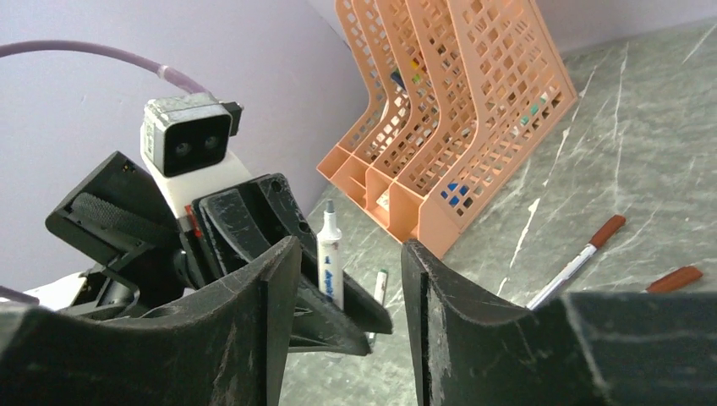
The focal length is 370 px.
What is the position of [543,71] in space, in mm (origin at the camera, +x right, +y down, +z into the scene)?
(231, -169, 474)

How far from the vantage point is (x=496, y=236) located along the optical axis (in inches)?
18.53

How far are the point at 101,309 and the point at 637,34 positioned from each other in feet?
2.321

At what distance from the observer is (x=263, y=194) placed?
0.233 meters

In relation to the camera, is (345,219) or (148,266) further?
(345,219)

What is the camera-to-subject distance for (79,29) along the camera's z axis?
58.4 cm

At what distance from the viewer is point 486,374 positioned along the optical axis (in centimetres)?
5.7

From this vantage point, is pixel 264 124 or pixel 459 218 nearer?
pixel 459 218

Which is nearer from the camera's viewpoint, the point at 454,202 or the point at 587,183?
the point at 587,183

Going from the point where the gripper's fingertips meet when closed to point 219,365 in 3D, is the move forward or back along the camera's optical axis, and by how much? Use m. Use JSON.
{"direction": "back", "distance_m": 0.077}

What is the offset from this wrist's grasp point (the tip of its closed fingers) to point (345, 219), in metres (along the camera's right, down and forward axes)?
(-0.033, 0.017, 0.576)

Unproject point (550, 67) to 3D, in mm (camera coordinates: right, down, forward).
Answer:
(241, -175, 475)

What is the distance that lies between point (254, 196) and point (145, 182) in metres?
0.085

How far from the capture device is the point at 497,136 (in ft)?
1.583

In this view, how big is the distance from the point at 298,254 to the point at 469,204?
391mm

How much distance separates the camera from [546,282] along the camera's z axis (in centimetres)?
39.5

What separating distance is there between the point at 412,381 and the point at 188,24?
709mm

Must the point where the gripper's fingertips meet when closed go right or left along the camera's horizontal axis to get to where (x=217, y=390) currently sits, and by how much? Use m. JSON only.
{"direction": "left", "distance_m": 0.023}

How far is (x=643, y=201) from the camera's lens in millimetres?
377

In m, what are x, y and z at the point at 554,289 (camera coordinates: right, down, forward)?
(0.196, 0.092, 0.378)

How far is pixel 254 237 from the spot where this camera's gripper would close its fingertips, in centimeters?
8.8

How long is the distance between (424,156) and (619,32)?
1.122 feet

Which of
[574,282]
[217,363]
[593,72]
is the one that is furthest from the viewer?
[593,72]

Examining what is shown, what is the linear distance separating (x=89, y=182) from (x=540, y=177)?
1.565 ft

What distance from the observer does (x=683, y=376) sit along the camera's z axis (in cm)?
3.1

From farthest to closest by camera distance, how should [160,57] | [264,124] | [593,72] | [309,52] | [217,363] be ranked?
[309,52] → [264,124] → [160,57] → [593,72] → [217,363]

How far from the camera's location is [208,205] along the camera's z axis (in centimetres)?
20.9
